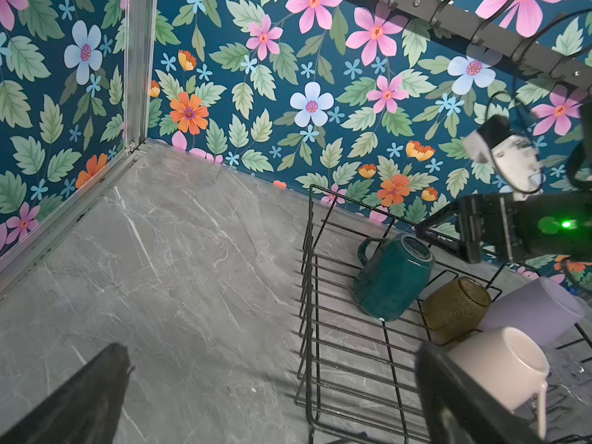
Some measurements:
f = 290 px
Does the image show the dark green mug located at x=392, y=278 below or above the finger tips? In the image, the dark green mug located at x=392, y=278 is above the finger tips.
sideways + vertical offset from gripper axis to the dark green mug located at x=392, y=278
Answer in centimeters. To center the dark green mug located at x=392, y=278 on the tool axis, the gripper moves 17.3cm right and 19.7cm down.
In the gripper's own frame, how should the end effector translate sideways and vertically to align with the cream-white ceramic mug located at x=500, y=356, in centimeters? To center the cream-white ceramic mug located at x=500, y=356 on the tool axis, the gripper moves 27.2cm right and 22.7cm down.
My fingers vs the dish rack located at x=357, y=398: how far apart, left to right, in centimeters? The sideways correction needed to align the end effector with the dish rack located at x=357, y=398 is 11.2cm right.
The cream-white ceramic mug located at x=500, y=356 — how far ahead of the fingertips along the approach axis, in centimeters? Along the gripper's pointing direction, the cream-white ceramic mug located at x=500, y=356 lies ahead of the fingertips by 16.2cm.
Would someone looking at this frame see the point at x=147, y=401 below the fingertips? Yes.
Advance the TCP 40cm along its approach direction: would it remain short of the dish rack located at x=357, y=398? no
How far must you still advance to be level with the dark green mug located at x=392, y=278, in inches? The approach depth from the fingertips to the dark green mug located at x=392, y=278 is about 10.0in.
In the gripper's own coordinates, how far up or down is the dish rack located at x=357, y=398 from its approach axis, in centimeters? For the arm to point straight at the dish rack located at x=357, y=398, its up/down shift in the gripper's own frame is 29.9cm down.
